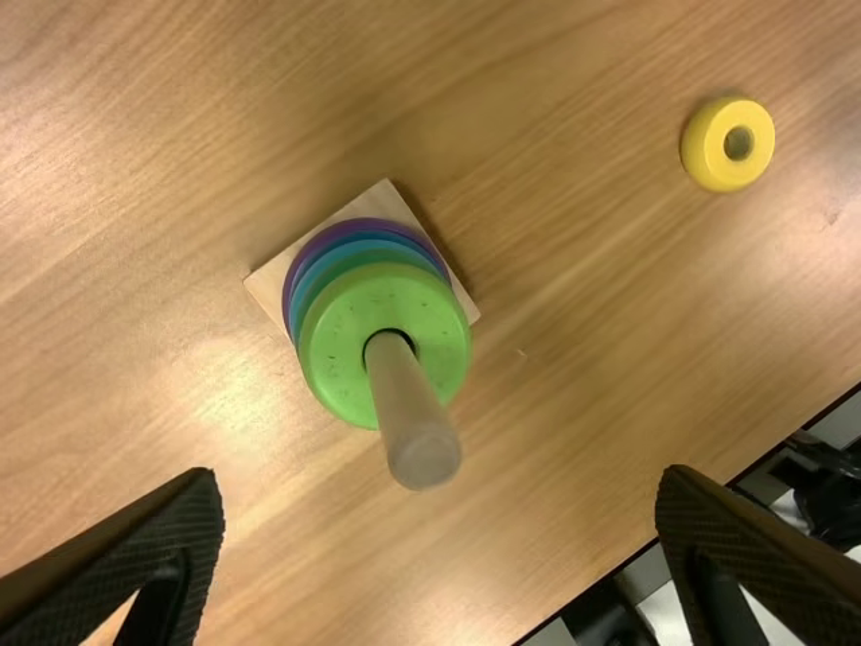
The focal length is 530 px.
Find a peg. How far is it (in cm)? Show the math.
Position in the image: (408, 411)
Edge pixels: (377, 417), (439, 402)
Span in pixels = √((439 - 377)² + (417 - 402)²) = 64 px
Actual span ≈ 1.3 cm
Depth = focal length · actual span / span in pixels = 530 · 1.3 / 64 = 10.8 cm
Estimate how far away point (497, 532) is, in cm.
32.2
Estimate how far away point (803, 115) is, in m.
0.302
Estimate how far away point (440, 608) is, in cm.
32.6
